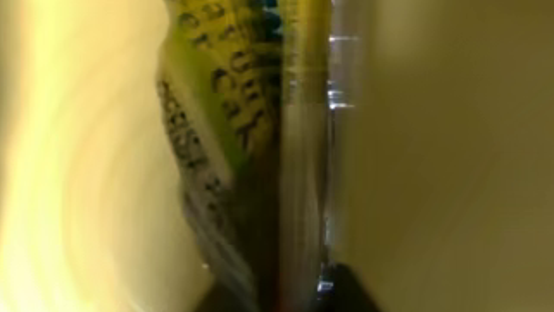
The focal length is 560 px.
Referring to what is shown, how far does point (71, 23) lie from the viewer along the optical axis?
10.3cm

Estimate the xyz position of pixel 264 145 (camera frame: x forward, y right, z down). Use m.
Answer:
(0.090, -0.002, -0.002)

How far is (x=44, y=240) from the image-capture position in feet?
0.354

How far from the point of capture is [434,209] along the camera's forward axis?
10.3 cm

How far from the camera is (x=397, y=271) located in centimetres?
10.6

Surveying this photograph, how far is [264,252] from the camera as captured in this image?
0.294ft

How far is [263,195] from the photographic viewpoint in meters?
0.091

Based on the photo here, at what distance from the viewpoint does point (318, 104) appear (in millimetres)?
94

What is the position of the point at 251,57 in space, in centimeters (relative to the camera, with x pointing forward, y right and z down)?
(8.9, -0.4, -1.6)

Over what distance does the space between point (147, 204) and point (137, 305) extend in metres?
0.019

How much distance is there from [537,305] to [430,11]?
5.8 centimetres

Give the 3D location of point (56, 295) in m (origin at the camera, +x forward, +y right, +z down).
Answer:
(0.109, -0.042, 0.027)

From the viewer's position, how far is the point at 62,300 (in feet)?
0.358

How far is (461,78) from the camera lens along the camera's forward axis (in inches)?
3.90

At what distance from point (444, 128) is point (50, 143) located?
7.3cm

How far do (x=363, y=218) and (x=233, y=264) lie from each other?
0.085 ft
